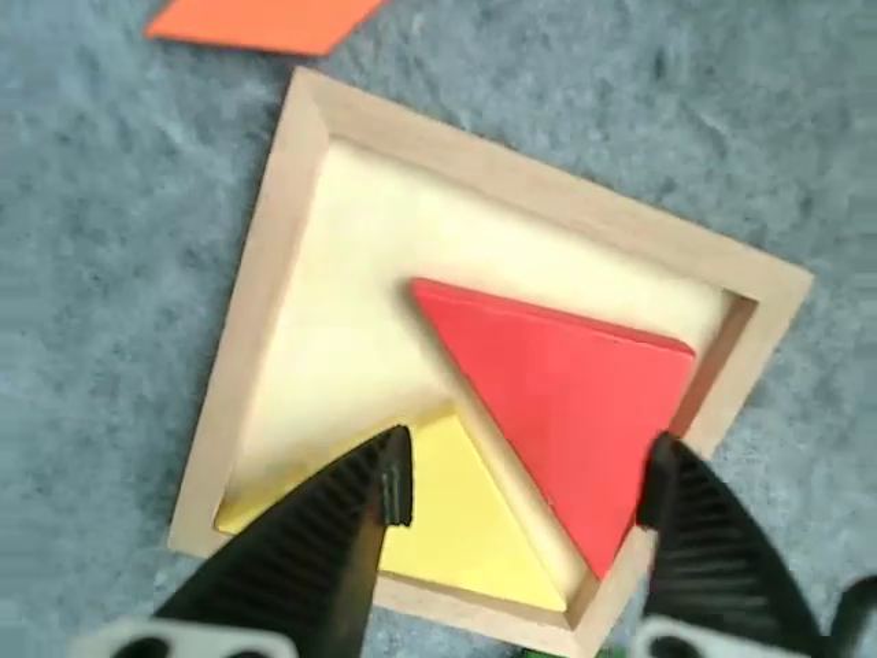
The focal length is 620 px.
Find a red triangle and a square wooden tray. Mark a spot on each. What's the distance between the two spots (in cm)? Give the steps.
Red triangle: at (580, 391), depth ≈ 14.7 cm
Square wooden tray: at (750, 294), depth ≈ 14.2 cm
Gap across the image ≈ 4.4 cm
Depth gap = 14.7 - 14.2 = 0.5 cm
Distance = sqrt(gap across the image^2 + depth gap^2) = sqrt(4.4^2 + 0.5^2) = 4.4 cm
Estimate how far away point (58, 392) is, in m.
0.15
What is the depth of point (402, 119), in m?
0.13
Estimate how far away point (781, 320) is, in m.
0.14
